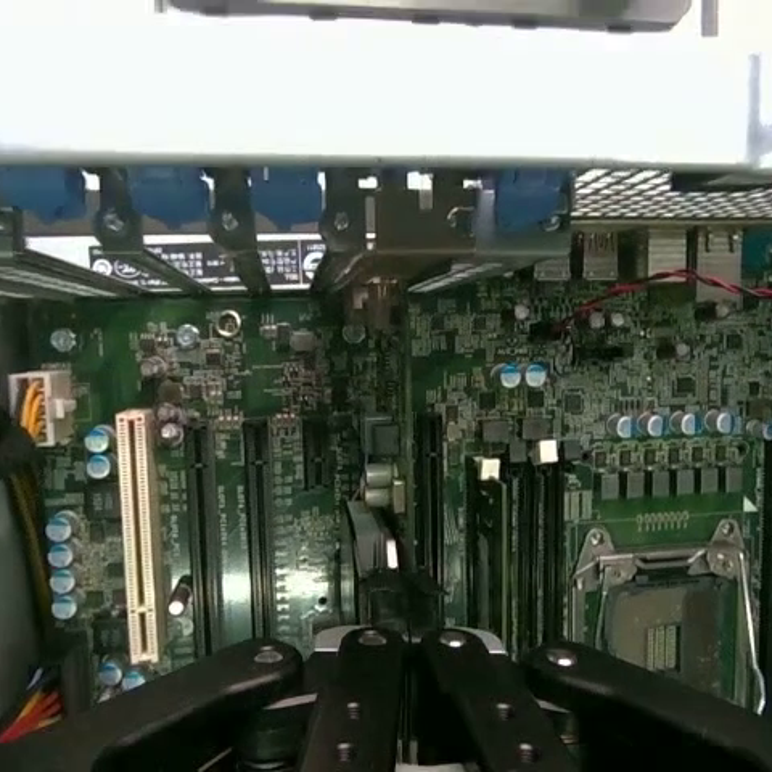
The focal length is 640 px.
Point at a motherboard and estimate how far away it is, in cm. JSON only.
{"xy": [554, 435], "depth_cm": 24.0}
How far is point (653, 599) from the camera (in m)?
0.249
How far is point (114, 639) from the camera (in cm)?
22.3
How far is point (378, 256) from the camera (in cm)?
12.5
